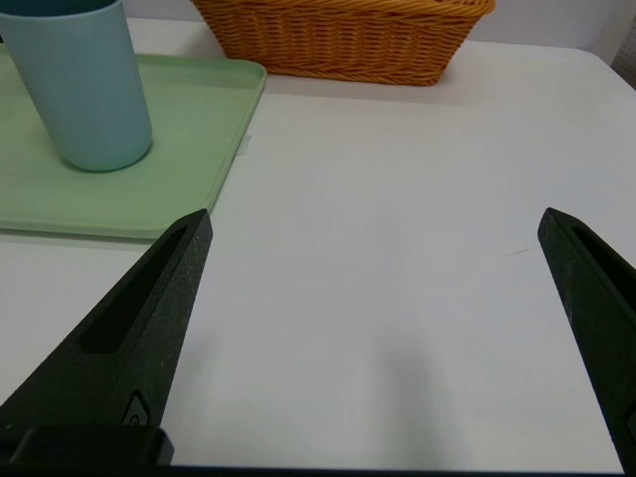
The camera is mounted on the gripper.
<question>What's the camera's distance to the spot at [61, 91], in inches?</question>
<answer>approximately 10.3 inches</answer>
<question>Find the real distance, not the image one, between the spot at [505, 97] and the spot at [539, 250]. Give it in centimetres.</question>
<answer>approximately 23.5 centimetres</answer>
